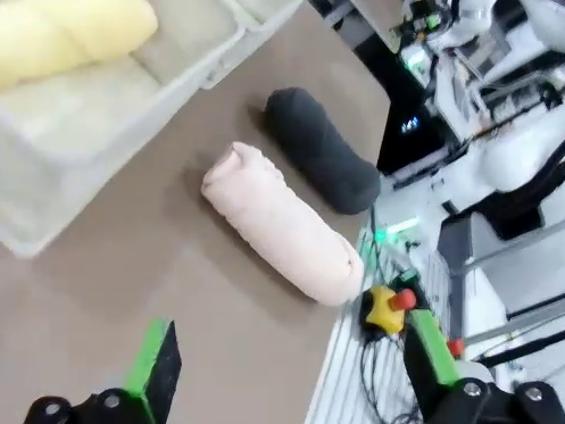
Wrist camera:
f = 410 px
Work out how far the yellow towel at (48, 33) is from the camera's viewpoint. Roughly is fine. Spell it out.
Thirty centimetres.
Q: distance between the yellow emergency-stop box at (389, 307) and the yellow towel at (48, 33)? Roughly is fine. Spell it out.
Seventy-two centimetres.
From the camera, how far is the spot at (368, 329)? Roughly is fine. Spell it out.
Seventy-nine centimetres.
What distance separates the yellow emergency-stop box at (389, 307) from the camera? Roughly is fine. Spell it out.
Seventy-seven centimetres.
